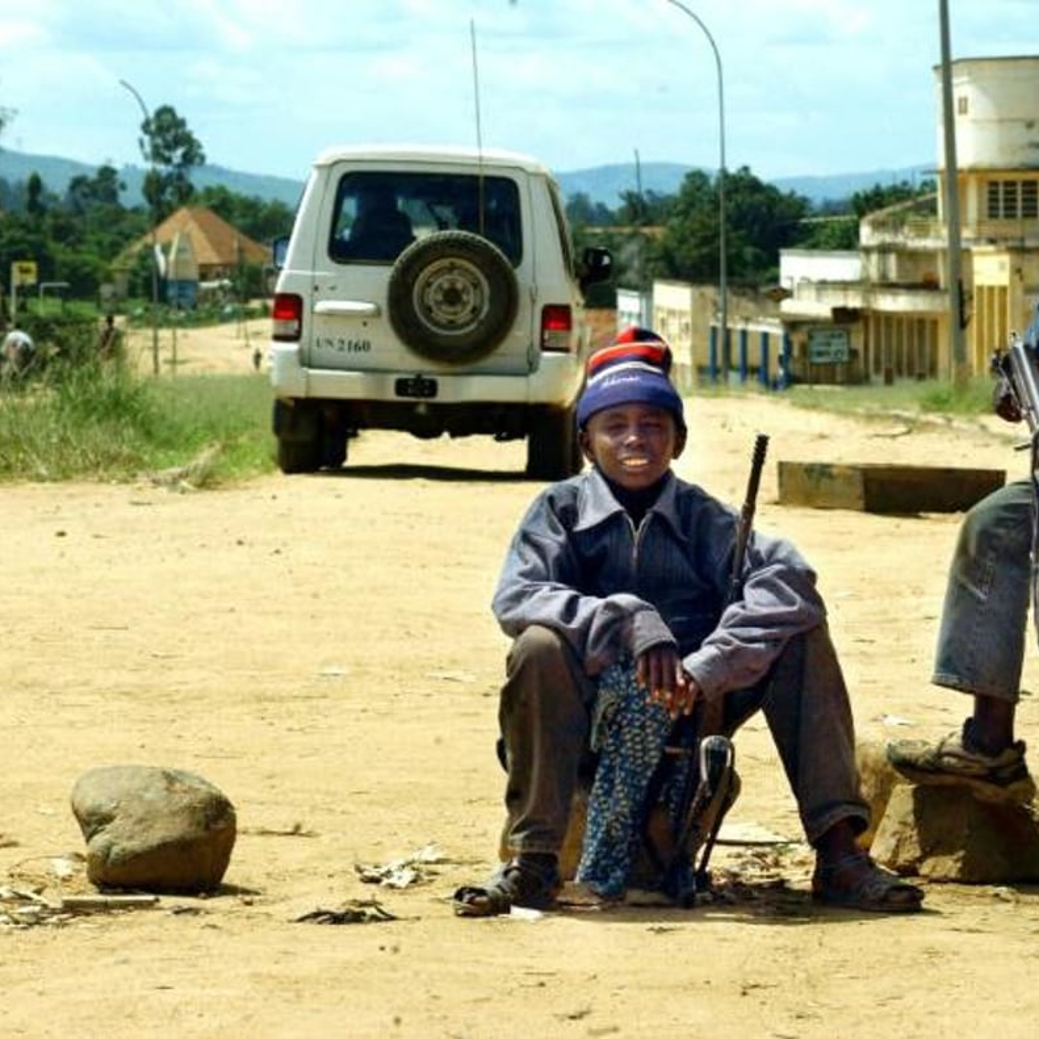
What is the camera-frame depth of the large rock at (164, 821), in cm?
651.6
